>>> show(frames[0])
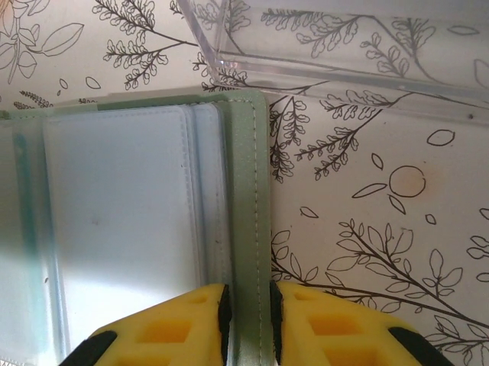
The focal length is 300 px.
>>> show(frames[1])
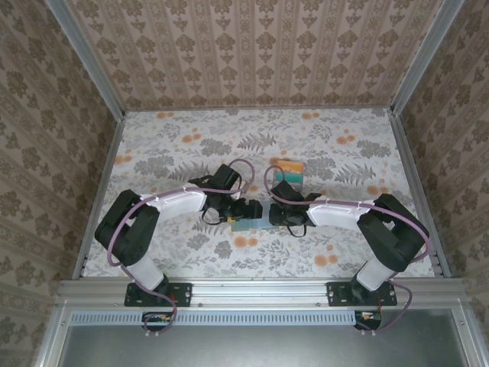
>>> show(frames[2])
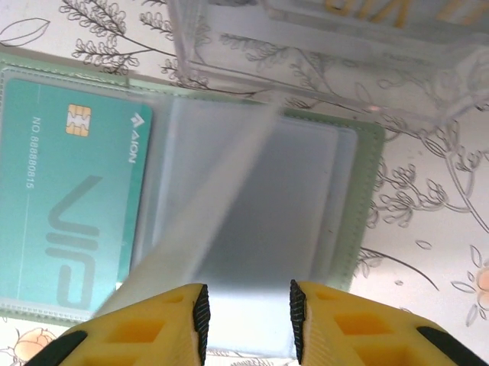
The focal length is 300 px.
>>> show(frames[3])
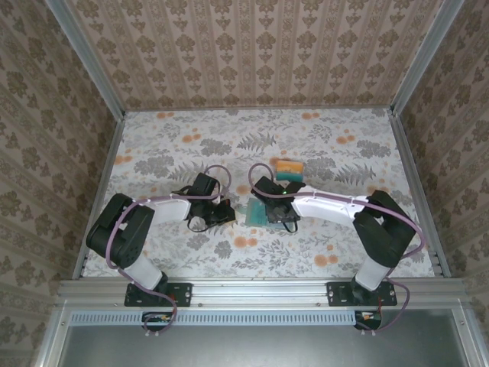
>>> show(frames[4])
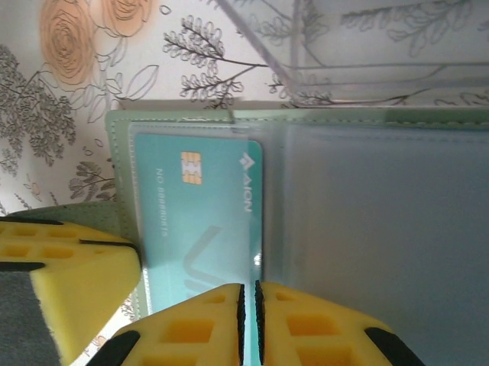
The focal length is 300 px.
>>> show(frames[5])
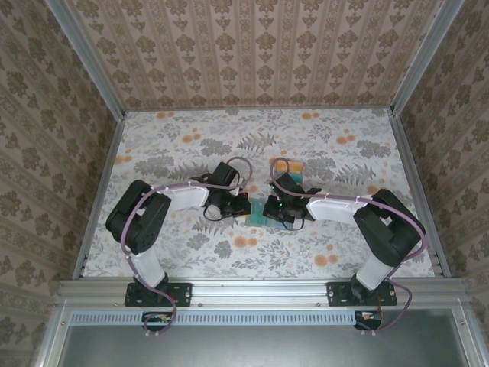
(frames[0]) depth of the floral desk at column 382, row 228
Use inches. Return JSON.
{"result_in": 3.3}

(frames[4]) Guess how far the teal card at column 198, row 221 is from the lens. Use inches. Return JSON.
{"result_in": 4.2}

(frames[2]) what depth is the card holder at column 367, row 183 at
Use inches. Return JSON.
{"result_in": 4.8}

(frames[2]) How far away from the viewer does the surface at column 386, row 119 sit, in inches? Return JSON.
{"result_in": 4.7}

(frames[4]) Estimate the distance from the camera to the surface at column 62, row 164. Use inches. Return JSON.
{"result_in": 6.0}

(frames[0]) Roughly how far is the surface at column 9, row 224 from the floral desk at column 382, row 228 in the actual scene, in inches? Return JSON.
{"result_in": 5.2}

